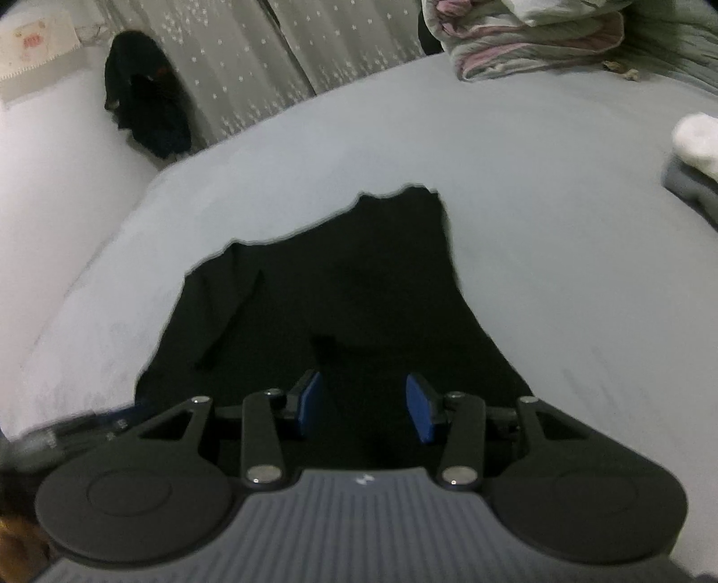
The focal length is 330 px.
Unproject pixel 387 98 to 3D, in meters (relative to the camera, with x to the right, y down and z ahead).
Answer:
(0.062, -0.480, 0.701)

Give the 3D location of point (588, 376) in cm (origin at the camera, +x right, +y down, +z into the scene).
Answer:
(12.7, 4.5, 15.2)

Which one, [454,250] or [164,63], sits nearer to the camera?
[454,250]

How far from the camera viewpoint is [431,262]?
0.252 metres

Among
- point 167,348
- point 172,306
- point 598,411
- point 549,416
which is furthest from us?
point 172,306

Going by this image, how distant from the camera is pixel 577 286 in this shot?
0.632ft

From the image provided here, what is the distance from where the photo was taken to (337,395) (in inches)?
8.22

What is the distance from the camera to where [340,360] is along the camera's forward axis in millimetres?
228

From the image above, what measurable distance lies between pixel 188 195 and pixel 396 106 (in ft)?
1.999

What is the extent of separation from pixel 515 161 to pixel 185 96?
2516 millimetres

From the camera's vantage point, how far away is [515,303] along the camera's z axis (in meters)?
0.207

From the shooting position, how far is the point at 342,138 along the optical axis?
0.588 m

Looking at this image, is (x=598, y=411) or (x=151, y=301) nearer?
(x=598, y=411)

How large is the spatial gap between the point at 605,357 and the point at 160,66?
8.661 feet

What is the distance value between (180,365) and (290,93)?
7.426 ft

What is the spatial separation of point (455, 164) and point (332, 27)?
80.08 inches

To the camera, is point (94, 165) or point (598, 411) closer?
point (598, 411)

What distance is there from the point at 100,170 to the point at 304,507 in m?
2.461

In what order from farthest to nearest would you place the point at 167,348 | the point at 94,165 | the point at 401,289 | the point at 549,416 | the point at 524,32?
the point at 94,165, the point at 524,32, the point at 167,348, the point at 401,289, the point at 549,416

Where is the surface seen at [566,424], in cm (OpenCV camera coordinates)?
(5.5, 3.4, 7.3)

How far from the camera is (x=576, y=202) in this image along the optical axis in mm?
243

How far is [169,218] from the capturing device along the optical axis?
74.1cm

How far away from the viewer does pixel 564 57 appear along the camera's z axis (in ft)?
1.625
